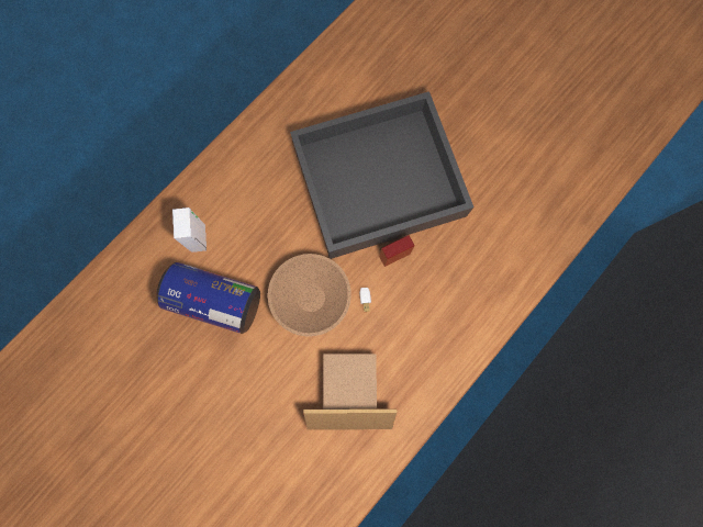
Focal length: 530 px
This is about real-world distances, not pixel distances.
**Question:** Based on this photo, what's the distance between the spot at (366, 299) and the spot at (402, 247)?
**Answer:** approx. 4 inches

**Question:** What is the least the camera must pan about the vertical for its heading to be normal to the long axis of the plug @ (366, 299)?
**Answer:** approx. 84°

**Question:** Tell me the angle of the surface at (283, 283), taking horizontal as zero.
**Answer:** approx. 46°

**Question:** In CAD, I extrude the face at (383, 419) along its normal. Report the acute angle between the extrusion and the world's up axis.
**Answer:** approx. 69°

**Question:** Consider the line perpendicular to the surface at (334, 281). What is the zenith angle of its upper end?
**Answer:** approx. 45°

